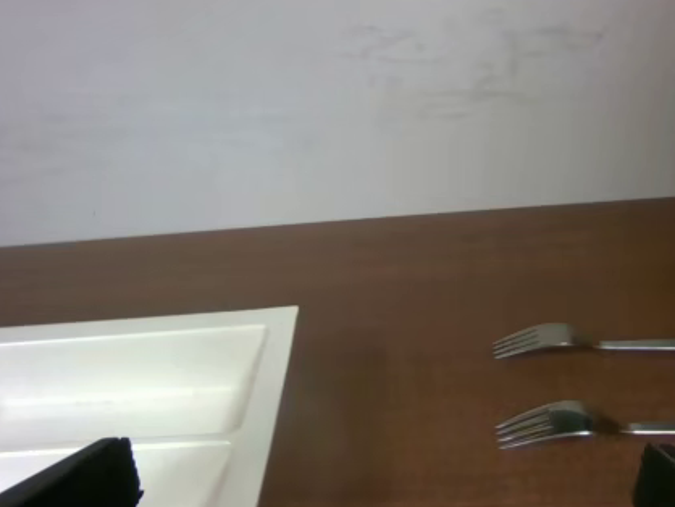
Estimate the straight-line distance from the gripper tips to the thin metal utensil @ column 553, row 335.
12.9 inches
